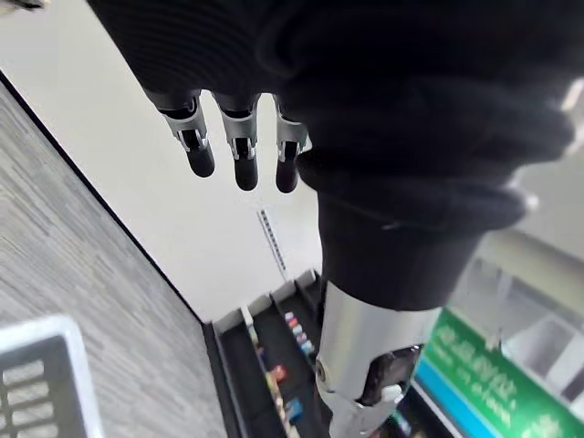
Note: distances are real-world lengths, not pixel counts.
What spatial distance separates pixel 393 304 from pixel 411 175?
5.5 centimetres

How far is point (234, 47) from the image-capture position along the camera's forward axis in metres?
0.061

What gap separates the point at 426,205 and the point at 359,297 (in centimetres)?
5.3

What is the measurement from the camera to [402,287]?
0.318ft

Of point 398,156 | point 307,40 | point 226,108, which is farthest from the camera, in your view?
point 226,108

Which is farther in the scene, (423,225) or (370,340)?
(370,340)

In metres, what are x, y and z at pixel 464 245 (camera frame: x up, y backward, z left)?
(-0.005, -0.083, -0.050)

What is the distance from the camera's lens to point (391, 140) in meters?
0.063

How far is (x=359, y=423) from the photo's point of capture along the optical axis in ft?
0.515

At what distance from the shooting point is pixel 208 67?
71 millimetres

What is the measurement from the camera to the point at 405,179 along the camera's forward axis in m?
0.070

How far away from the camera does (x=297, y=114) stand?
7.4 cm

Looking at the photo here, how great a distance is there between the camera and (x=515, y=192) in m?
0.072

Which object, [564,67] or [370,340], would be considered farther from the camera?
[370,340]

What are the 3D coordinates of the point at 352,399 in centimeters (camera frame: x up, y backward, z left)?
(-9.0, -14.5, -2.8)

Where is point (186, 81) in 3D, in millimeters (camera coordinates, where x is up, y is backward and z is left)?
(35, -67, 27)

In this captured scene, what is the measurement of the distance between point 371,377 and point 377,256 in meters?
0.076

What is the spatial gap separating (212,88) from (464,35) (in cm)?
6.3

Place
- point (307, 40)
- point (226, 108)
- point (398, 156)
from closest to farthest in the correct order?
point (307, 40) < point (398, 156) < point (226, 108)

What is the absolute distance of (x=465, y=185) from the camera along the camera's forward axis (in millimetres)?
68
